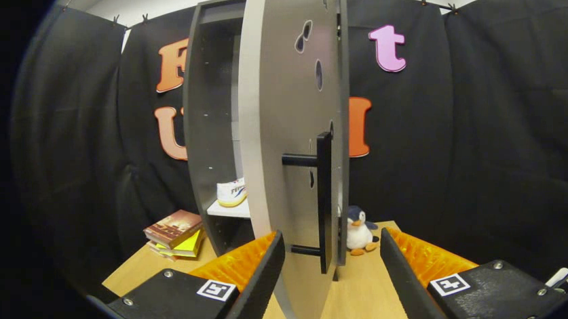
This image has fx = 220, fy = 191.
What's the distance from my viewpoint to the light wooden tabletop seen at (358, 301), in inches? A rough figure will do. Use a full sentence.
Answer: The camera is separated from the light wooden tabletop seen at (358, 301) by 19 in.
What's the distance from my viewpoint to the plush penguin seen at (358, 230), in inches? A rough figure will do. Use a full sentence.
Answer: The camera is separated from the plush penguin seen at (358, 230) by 29 in.
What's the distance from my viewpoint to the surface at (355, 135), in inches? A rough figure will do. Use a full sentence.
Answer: The camera is separated from the surface at (355, 135) by 36 in.
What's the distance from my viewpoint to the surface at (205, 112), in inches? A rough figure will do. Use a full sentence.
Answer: The camera is separated from the surface at (205, 112) by 21 in.
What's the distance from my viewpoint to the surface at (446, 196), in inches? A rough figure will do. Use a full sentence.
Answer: The camera is separated from the surface at (446, 196) by 37 in.
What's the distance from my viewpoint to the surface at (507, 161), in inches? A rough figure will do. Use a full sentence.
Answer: The camera is separated from the surface at (507, 161) by 21 in.
